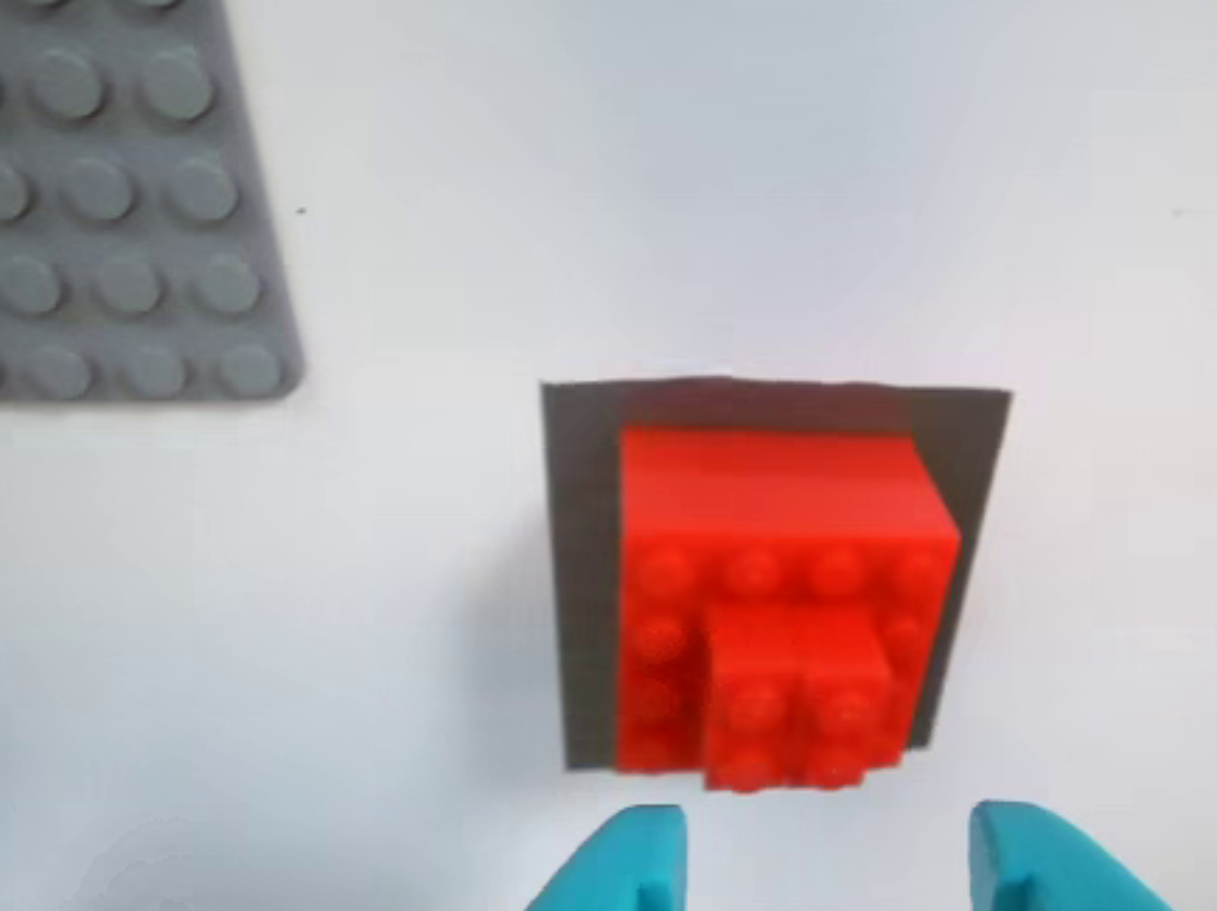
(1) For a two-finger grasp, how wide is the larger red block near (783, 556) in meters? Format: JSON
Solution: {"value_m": 0.030}
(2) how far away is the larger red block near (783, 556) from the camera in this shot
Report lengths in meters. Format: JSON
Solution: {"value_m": 0.089}
